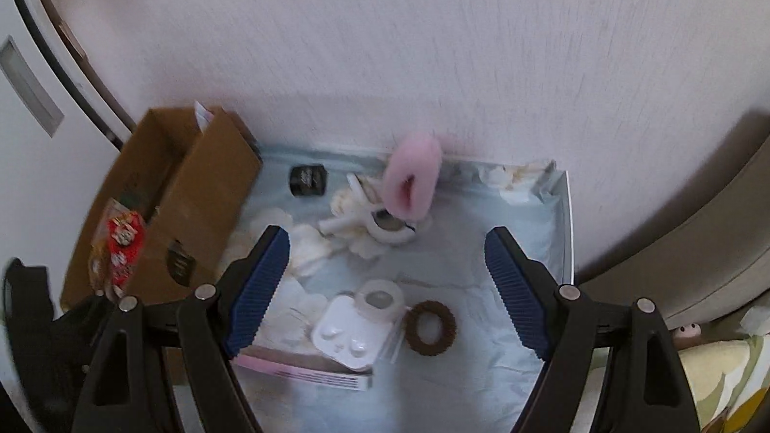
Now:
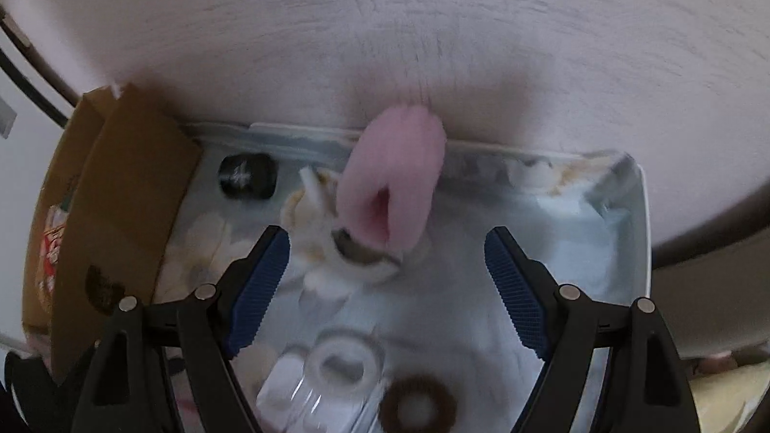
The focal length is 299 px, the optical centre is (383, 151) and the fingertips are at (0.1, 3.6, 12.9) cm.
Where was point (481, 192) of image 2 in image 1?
[463, 187]
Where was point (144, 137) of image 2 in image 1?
[225, 148]
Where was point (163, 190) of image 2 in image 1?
[233, 190]
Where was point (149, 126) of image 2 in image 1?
[229, 140]
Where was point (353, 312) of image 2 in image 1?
[384, 264]
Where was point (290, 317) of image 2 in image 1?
[340, 271]
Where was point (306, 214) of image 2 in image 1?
[351, 205]
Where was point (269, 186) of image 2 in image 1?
[322, 187]
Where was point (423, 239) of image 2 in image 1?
[427, 216]
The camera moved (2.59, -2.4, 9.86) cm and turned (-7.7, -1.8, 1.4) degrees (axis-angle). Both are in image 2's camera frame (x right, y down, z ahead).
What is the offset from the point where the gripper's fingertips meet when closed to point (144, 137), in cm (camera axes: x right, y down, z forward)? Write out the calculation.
In image 1: (225, 148)
Lens distortion: too large to triangulate
Depth by eye ≈ 16.9 cm
Right of the camera ≈ -17.8 cm
Down from the camera ≈ -1.0 cm
From the fingertips = (right, down, depth) - fingertips = (-17.8, -1.0, 16.9) - (0.1, 3.6, 12.9) = (-17.9, -4.6, 4.0) cm
Between the fingers? no
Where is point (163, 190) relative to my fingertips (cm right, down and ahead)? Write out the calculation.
In image 1: (233, 190)
Lens distortion: too large to triangulate
Depth by eye ≈ 18.4 cm
Right of the camera ≈ -17.1 cm
Down from the camera ≈ 3.0 cm
From the fingertips = (right, down, depth) - fingertips = (-17.1, 3.0, 18.4) - (0.1, 3.6, 12.9) = (-17.2, -0.6, 5.5) cm
Between the fingers? no
